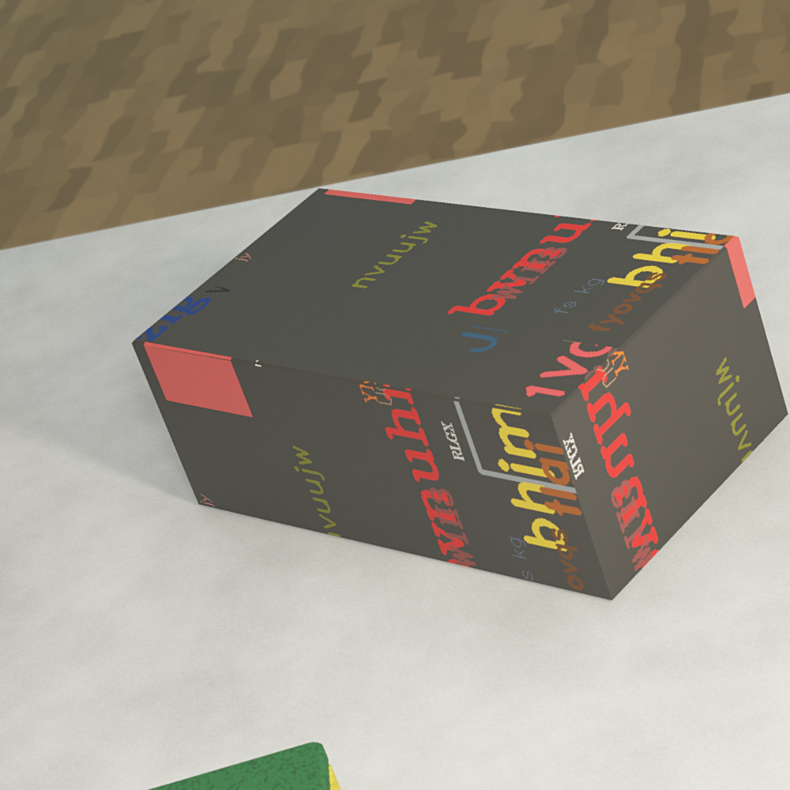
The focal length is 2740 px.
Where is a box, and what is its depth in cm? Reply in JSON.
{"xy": [469, 383], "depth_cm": 75.9}
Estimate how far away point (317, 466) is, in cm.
81.8
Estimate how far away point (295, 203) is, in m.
1.042
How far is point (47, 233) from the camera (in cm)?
260.0
